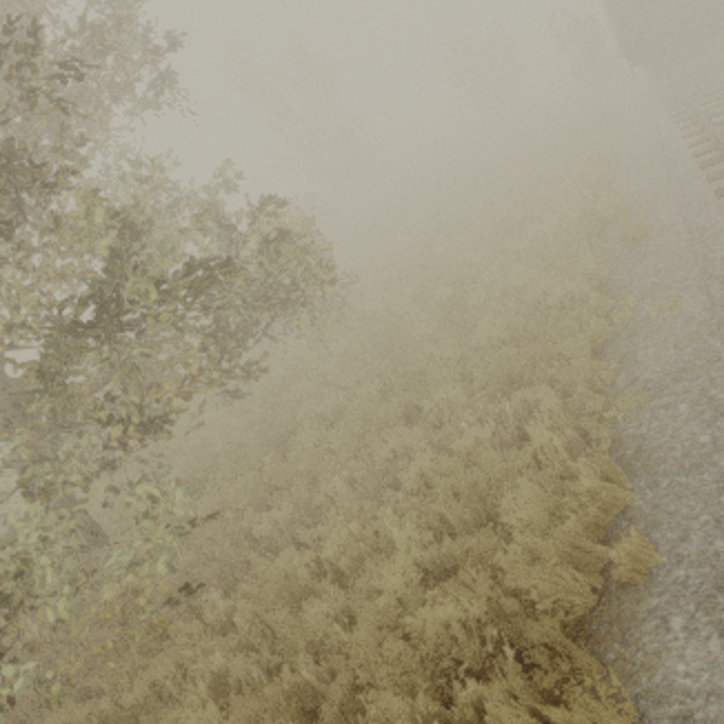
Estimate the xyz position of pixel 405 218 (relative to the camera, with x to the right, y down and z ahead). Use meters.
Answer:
(1.52, -5.00, 24.38)

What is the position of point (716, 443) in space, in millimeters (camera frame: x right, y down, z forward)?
(2813, 632, 5653)

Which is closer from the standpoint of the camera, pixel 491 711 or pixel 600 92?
pixel 491 711

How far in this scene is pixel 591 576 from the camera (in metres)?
5.28

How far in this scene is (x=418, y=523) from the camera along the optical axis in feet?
23.5

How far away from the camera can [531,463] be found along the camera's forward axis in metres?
7.15

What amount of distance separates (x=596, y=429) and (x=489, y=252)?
764 cm

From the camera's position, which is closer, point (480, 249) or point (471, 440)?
point (471, 440)

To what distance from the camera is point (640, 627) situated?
4.53m

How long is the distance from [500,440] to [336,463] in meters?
2.26

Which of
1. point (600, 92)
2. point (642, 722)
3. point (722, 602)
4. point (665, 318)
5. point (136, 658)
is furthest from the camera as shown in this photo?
point (600, 92)

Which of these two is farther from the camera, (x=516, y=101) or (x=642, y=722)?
(x=516, y=101)

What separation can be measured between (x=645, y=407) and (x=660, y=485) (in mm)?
1286

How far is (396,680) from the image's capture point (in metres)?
5.21

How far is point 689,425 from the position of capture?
602cm

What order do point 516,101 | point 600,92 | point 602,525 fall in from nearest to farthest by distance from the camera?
point 602,525 → point 600,92 → point 516,101

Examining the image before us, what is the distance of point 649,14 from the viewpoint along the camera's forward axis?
20.5 meters

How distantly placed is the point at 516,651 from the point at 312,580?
230 cm

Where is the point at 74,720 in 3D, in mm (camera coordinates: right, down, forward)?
(-2599, 3234, 6591)

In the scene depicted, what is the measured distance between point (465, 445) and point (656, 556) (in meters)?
3.08

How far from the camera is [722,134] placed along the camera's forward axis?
1367 cm
